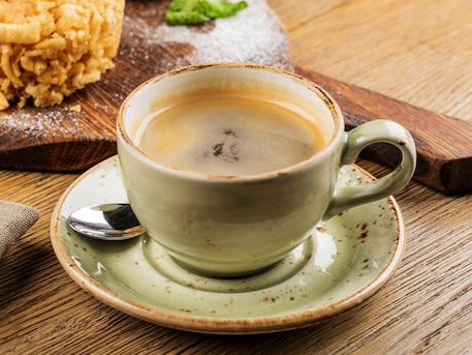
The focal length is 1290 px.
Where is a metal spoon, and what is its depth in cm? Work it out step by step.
Position in the image: (106, 222)
Edges: (68, 218), (140, 225)
Size in the image = √((140 − 68)² + (225 − 218)²) = 72 px
Actual size ≈ 3.1 cm
Depth = focal length × actual size / size in the image = 1290 × 3.1 / 72 = 55.5 cm
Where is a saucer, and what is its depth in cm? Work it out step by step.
Position in the image: (242, 299)
Edges: (59, 259), (394, 271)
Size in the image = √((394 − 59)² + (271 − 259)²) = 335 px
Actual size ≈ 13.5 cm
Depth = focal length × actual size / size in the image = 1290 × 13.5 / 335 = 52.0 cm
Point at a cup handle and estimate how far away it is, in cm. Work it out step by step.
Position in the image: (381, 183)
Edges: (326, 219), (401, 125)
Size in the image = √((401 − 326)² + (219 − 125)²) = 120 px
Actual size ≈ 4.7 cm
Depth = focal length × actual size / size in the image = 1290 × 4.7 / 120 = 50.5 cm
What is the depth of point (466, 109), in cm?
67.8
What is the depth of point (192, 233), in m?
0.501
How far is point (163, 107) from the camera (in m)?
0.546
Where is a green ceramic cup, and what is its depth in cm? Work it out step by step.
Position in the image: (259, 196)
Edges: (123, 175), (414, 165)
Size in the image = √((414 − 123)² + (175 − 165)²) = 291 px
Actual size ≈ 11.4 cm
Depth = focal length × actual size / size in the image = 1290 × 11.4 / 291 = 50.5 cm
